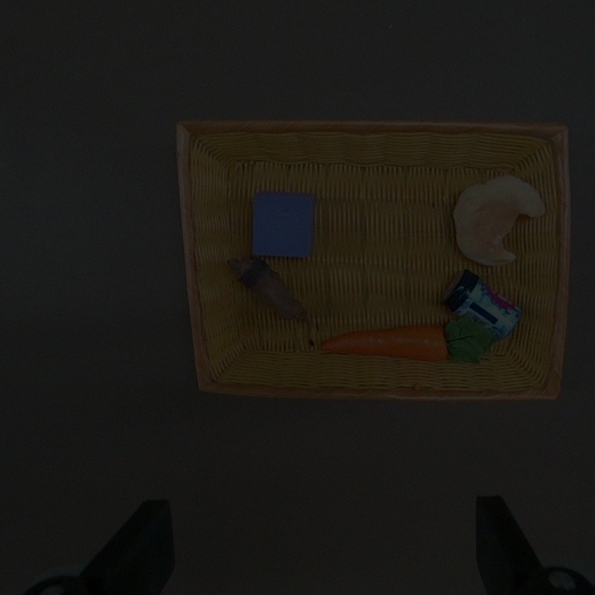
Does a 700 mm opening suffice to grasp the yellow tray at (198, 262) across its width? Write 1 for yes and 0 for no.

1

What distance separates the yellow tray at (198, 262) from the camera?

536 mm

